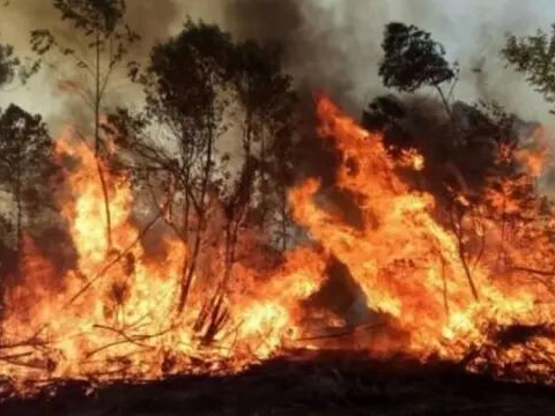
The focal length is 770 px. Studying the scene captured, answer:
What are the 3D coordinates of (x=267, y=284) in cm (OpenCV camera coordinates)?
(-36, 279, 2796)

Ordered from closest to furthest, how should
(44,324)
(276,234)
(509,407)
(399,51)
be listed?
(509,407), (44,324), (399,51), (276,234)

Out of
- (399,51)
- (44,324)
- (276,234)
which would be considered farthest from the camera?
(276,234)

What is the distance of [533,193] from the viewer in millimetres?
30161

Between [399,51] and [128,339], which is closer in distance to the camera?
[128,339]

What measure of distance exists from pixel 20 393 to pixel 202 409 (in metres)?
5.31

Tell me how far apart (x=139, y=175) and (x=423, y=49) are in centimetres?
1181

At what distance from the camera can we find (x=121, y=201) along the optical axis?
94.0 feet

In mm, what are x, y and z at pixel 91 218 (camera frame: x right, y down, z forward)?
(-6731, 398, 28031)

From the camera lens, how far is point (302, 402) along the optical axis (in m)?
21.1

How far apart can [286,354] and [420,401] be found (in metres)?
6.18

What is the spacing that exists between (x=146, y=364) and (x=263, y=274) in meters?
6.53

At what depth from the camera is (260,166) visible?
31695mm

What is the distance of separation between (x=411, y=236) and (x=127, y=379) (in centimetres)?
1090

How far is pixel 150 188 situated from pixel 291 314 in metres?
7.57

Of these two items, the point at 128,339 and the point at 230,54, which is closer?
the point at 128,339

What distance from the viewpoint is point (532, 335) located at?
2362cm

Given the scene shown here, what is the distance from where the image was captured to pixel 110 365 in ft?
76.7

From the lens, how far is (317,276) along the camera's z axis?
93.6 ft

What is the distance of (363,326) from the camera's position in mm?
31329

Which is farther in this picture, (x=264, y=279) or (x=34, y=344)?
(x=264, y=279)

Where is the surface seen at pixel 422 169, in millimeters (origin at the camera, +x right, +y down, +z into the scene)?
(5744, -1533, 30465)

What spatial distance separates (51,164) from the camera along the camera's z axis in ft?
139
